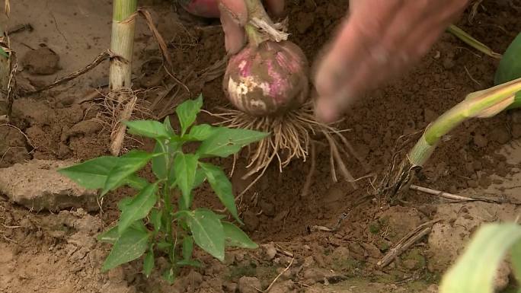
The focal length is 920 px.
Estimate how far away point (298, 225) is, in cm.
68.4
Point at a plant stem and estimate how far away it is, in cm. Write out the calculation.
Pixel: (472, 41)
Edges: (449, 27), (500, 58)
Size in pixels = sqrt((500 - 449)^2 + (58 - 27)^2) = 60 px
Physical size: about 4.8 cm
Distance = focal length * physical size / size in pixels = 920 * 4.8 / 60 = 73.6 cm
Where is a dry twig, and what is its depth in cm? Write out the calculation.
Pixel: (76, 72)
Edges: (24, 94), (113, 54)
Size in pixels = sqrt((113 - 24)^2 + (94 - 54)^2) = 98 px
Physical size: about 7.4 cm
Distance = focal length * physical size / size in pixels = 920 * 7.4 / 98 = 69.5 cm
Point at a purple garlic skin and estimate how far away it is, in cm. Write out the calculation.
Pixel: (267, 78)
Edges: (224, 89), (308, 69)
Size in pixels = sqrt((308 - 224)^2 + (89 - 69)^2) = 86 px
Physical size: about 6.2 cm
Distance = focal length * physical size / size in pixels = 920 * 6.2 / 86 = 66.3 cm
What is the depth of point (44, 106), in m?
0.701
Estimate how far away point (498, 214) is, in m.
0.631
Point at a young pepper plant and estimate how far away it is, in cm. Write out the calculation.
Pixel: (170, 192)
Edges: (107, 269), (212, 126)
Size in pixels = sqrt((212 - 107)^2 + (269 - 126)^2) = 177 px
Physical size: about 10.6 cm
Distance = focal length * physical size / size in pixels = 920 * 10.6 / 177 = 55.1 cm
